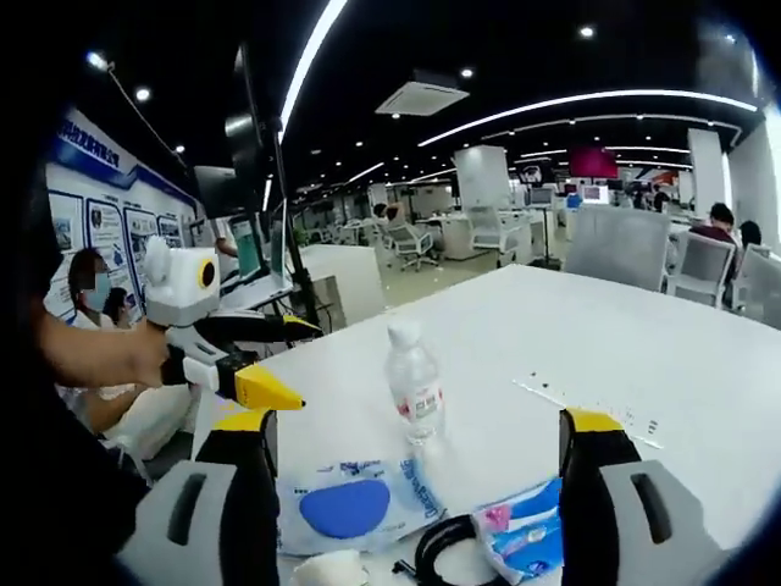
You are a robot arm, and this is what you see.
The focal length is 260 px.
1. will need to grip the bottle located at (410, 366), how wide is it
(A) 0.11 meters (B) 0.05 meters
B
